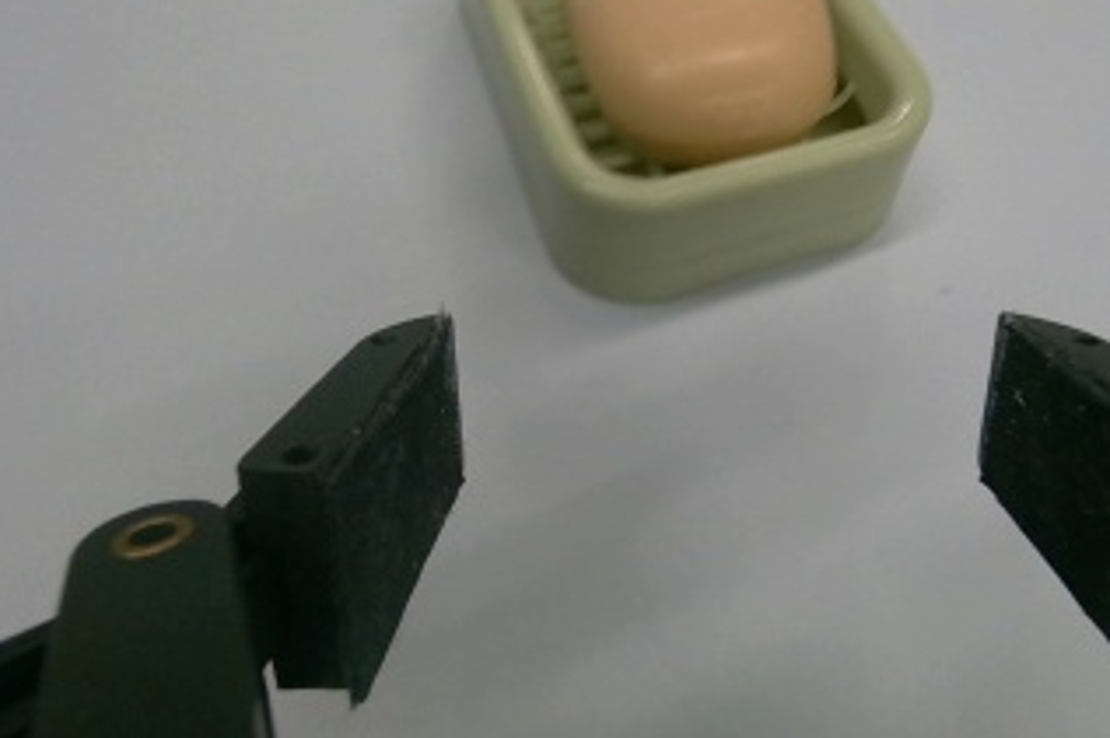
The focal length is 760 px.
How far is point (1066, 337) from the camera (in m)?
0.089
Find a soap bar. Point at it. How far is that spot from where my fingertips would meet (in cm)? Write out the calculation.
Where the fingertips would meet: pixel (710, 362), depth ≈ 11.2 cm
Soap bar: pixel (698, 19), depth ≈ 15.1 cm
Forward = object depth - fingertip depth = 15.1 - 11.2 = 3.9 cm
Right of the fingertips ≈ 0.2 cm
Down from the fingertips ≈ -6.6 cm
Distance = √(forward² + right² + down²) = √(3.9² + 0.2² + (-6.6)²) = 7.7 cm
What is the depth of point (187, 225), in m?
0.171
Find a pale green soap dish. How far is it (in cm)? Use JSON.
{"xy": [653, 232], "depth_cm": 14.8}
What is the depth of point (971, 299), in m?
0.172
